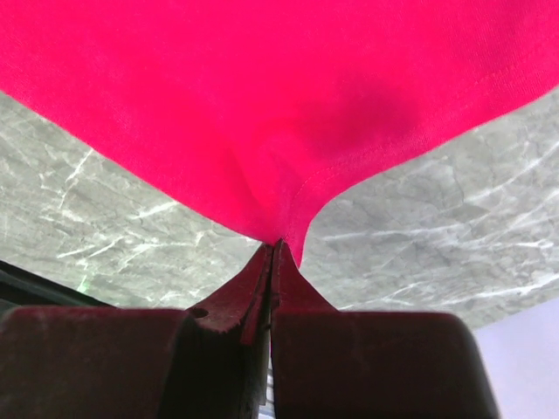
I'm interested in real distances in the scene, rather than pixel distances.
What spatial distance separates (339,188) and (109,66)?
110mm

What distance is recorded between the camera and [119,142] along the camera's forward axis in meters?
0.145

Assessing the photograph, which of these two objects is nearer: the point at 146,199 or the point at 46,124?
the point at 46,124

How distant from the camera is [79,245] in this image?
0.187 meters

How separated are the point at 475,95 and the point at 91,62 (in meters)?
0.153

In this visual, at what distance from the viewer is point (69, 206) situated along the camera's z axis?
168 mm

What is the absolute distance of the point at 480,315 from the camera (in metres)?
0.277

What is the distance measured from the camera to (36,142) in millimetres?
144

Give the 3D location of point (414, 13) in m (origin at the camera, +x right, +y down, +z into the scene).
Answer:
(0.046, -0.069, 0.121)

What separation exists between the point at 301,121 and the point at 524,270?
0.203 m

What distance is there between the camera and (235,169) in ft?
0.510

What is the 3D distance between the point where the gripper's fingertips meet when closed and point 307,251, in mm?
59

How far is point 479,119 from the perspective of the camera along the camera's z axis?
0.151 m

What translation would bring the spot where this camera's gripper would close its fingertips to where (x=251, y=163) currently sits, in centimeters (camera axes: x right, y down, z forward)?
(-1.1, -3.8, 0.5)

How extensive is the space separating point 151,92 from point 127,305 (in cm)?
15.3

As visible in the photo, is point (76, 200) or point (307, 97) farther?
point (76, 200)

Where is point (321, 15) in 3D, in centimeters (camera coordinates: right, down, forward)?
(1.2, -6.7, 11.9)

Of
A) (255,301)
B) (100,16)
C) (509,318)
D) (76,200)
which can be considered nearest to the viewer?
(255,301)

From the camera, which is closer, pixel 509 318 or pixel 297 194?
pixel 297 194

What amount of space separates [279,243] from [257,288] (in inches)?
1.94

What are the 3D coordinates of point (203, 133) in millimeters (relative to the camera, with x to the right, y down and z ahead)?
(-35, -32, 146)

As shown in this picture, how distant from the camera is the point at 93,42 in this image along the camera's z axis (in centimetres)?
11.9

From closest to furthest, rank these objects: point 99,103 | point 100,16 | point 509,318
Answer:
point 100,16
point 99,103
point 509,318

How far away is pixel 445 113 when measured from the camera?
0.148m

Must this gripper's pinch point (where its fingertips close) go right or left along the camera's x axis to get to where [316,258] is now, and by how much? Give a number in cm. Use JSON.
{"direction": "right", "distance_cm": 2.4}

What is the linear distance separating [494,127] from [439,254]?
0.297 ft

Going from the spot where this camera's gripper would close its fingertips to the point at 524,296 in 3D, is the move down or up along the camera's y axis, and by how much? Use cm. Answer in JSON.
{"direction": "down", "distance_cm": 5.0}
